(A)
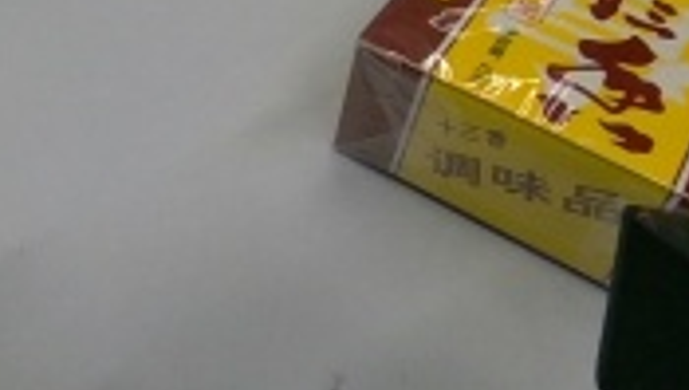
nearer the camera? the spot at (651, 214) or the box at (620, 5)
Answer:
The spot at (651, 214).
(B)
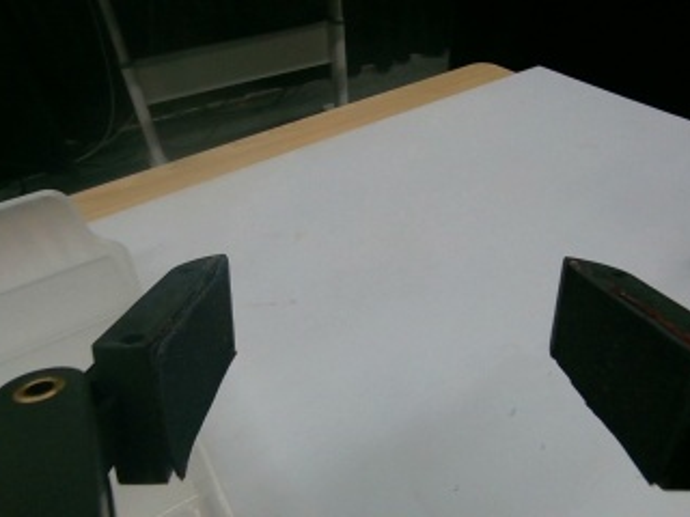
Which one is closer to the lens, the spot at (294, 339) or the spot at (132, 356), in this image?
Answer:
The spot at (132, 356).
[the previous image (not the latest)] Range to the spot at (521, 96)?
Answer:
5.0 in.
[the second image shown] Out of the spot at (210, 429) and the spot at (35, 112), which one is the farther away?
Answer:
The spot at (35, 112).
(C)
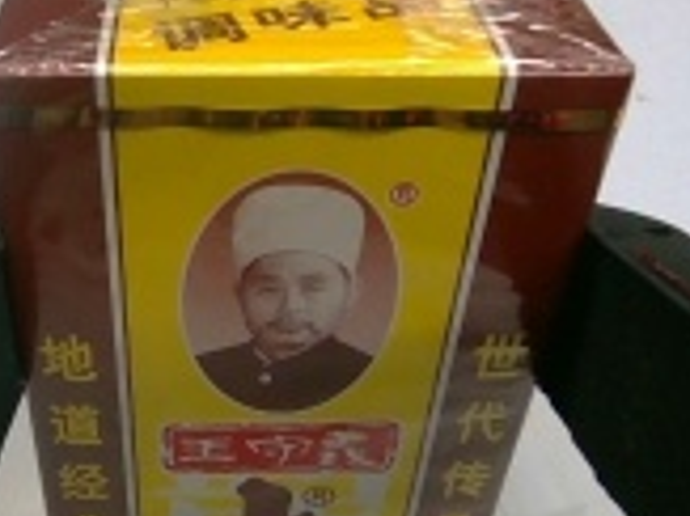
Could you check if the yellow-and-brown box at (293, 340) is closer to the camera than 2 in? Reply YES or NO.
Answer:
NO.
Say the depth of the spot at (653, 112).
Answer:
10.9 in.
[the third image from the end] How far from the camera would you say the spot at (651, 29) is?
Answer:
5.4 in.
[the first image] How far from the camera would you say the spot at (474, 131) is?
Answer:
5.0 in.
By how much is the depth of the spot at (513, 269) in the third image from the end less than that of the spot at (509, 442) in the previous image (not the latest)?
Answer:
4.1 in.
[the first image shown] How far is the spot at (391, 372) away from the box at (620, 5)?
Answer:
2.6 in.
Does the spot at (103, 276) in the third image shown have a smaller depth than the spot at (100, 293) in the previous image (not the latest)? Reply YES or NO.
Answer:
YES.
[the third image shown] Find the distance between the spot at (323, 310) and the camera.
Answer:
3.5 in.
